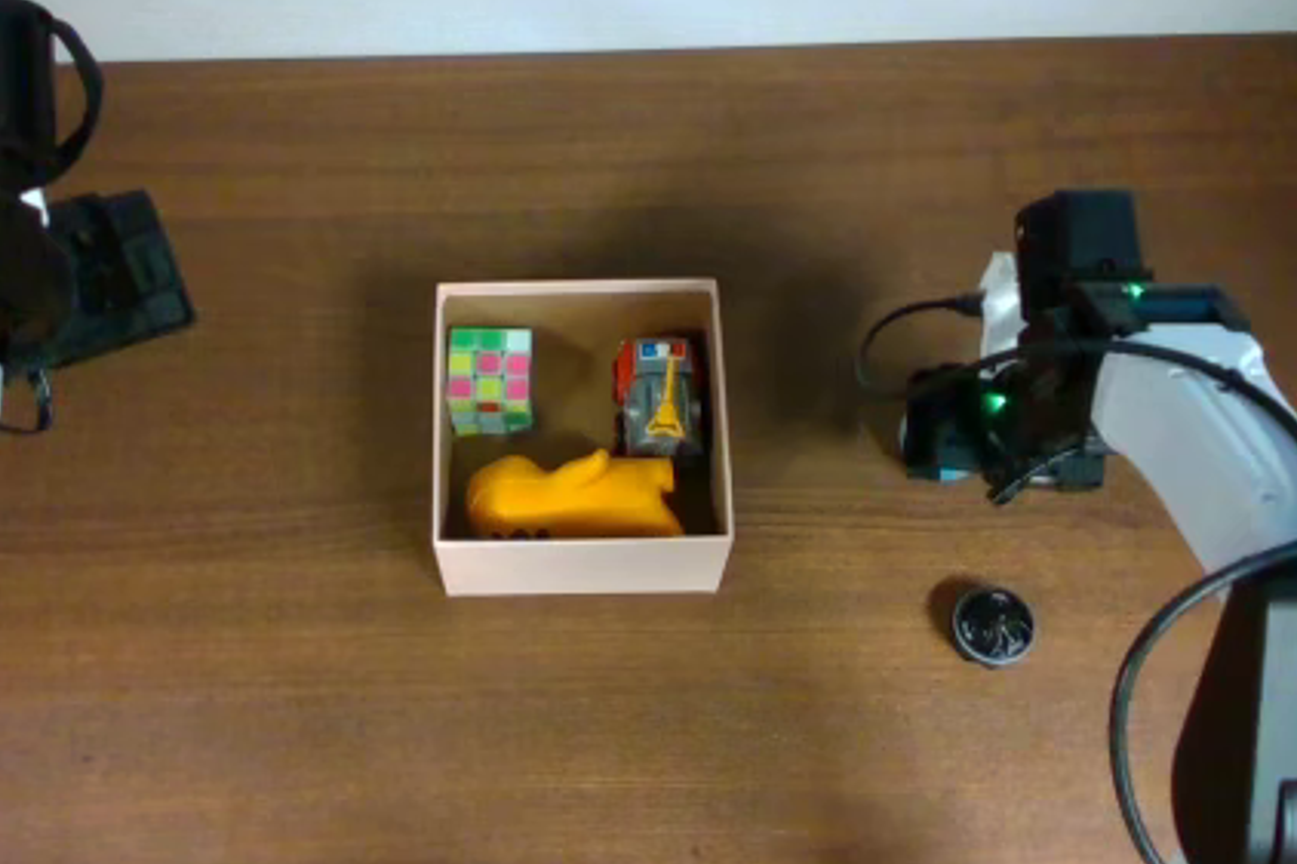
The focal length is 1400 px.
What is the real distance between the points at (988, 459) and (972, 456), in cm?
0.9
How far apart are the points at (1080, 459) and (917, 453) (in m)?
0.094
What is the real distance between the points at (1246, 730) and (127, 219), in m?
0.511
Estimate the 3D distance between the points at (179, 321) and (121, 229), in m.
0.051
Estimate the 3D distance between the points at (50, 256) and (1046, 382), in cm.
46.7
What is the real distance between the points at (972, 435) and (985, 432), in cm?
1.0
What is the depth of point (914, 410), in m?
0.856
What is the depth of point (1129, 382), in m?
0.631
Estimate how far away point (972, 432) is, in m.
0.834
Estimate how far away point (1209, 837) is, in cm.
51.0
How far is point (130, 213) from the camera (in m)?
0.650
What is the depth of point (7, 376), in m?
0.612
